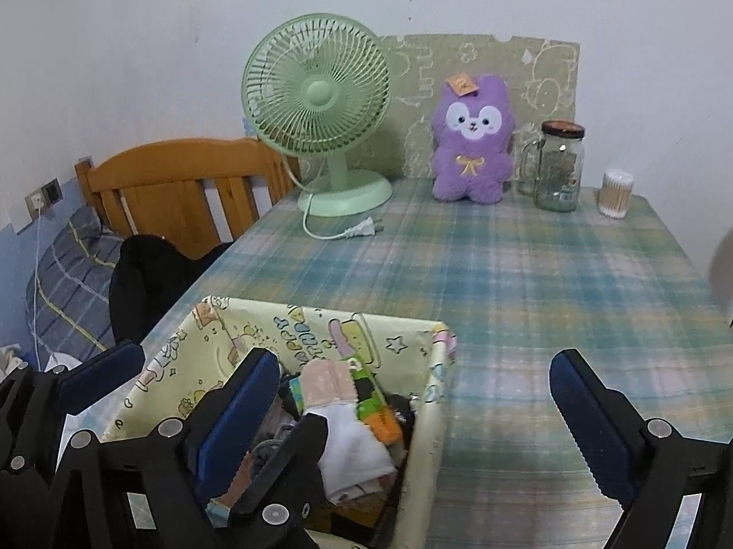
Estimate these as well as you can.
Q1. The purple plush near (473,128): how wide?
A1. The real width of the purple plush near (473,128) is roughly 12.3 centimeters.

